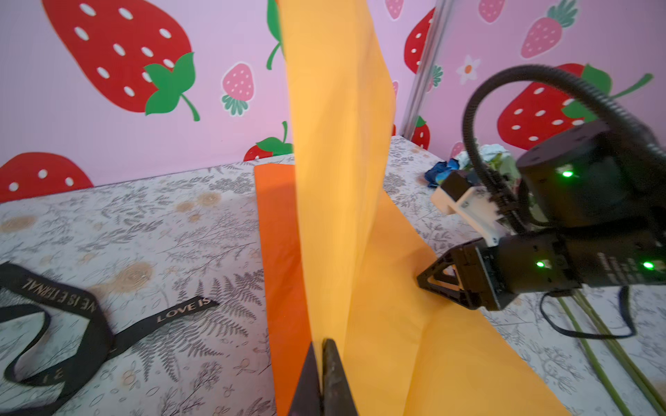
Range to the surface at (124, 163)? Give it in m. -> Maybe 0.457 m.
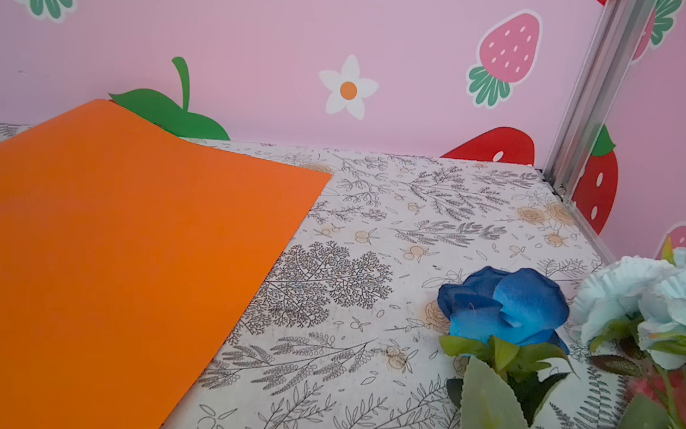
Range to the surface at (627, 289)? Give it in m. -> Maybe 0.216 m.
